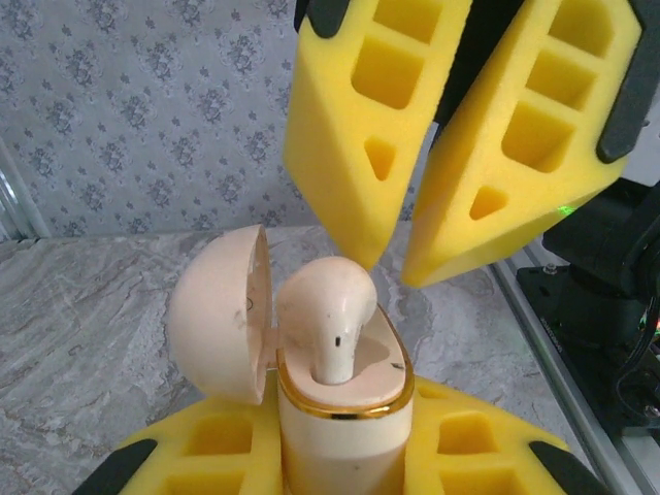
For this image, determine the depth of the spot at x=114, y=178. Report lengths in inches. About 24.0 in.
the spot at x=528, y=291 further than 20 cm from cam Yes.
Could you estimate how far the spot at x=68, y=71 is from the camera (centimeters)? About 53.3 cm.
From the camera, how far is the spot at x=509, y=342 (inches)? About 14.7 in.
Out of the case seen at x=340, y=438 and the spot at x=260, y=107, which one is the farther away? The spot at x=260, y=107.
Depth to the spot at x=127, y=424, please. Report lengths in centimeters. About 32.3 cm.
